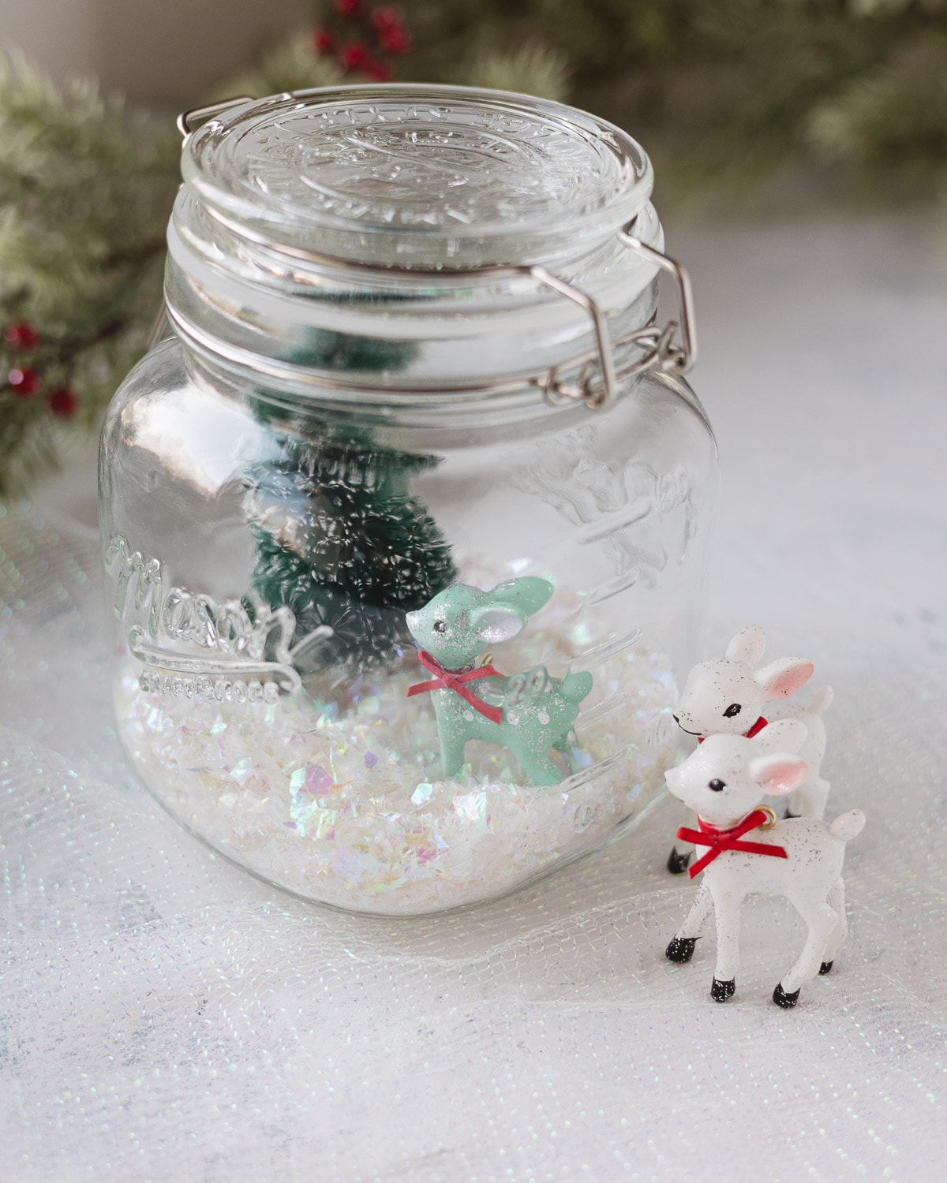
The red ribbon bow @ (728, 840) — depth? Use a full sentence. The red ribbon bow @ (728, 840) lies at roughly 39.4 centimeters from the camera.
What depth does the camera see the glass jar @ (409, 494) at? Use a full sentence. The depth of the glass jar @ (409, 494) is 41.0 centimeters.
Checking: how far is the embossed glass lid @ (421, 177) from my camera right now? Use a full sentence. In camera coordinates, the embossed glass lid @ (421, 177) has a depth of 40.2 centimeters.
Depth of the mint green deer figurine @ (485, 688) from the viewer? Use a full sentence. The mint green deer figurine @ (485, 688) is at a depth of 42.1 centimeters.
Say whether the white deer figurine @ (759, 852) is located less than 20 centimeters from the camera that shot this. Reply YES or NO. NO
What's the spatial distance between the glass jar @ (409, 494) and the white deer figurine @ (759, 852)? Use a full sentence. The vector from the glass jar @ (409, 494) to the white deer figurine @ (759, 852) has a length of 10.5 centimeters.
